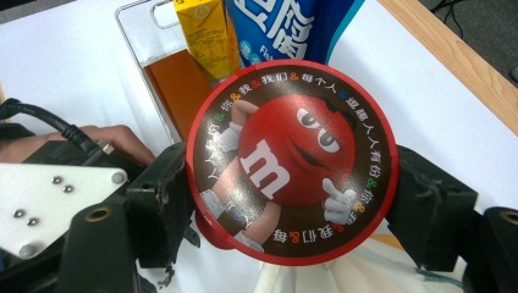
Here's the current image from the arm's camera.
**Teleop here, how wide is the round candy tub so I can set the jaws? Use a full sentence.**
Width-wise, the round candy tub comes in at 6.6 centimeters.

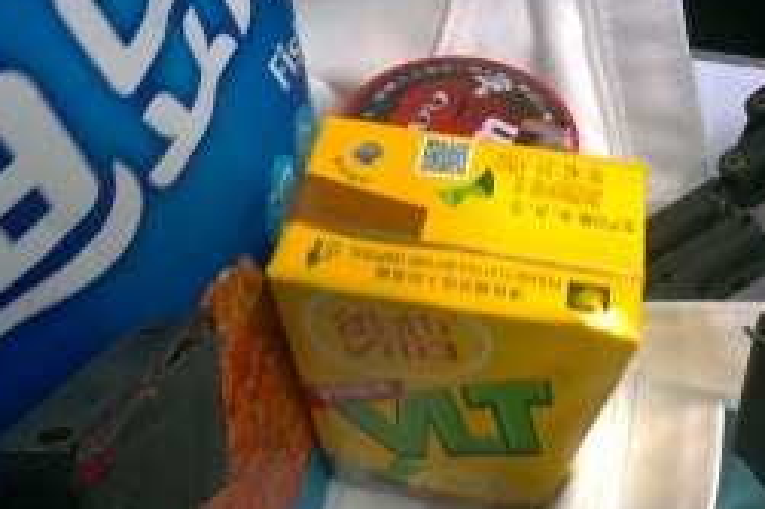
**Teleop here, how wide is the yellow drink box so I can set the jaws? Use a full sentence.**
Width-wise, the yellow drink box comes in at 6.3 centimeters.

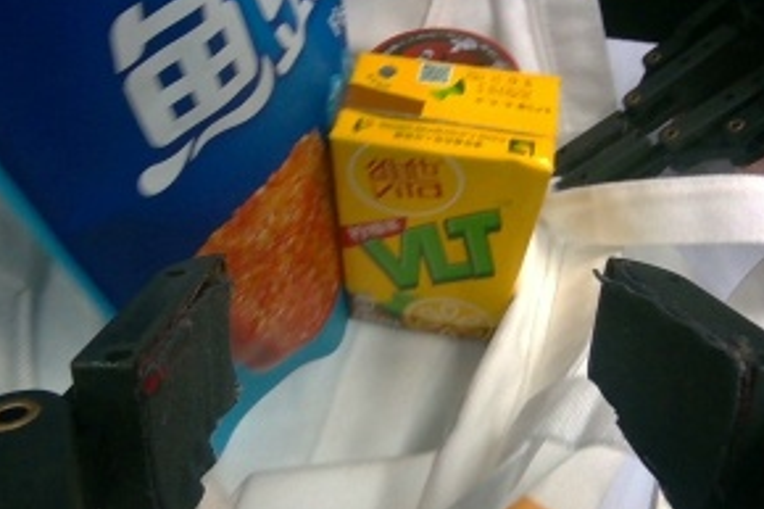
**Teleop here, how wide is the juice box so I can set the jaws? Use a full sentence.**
Width-wise, the juice box comes in at 6.2 centimeters.

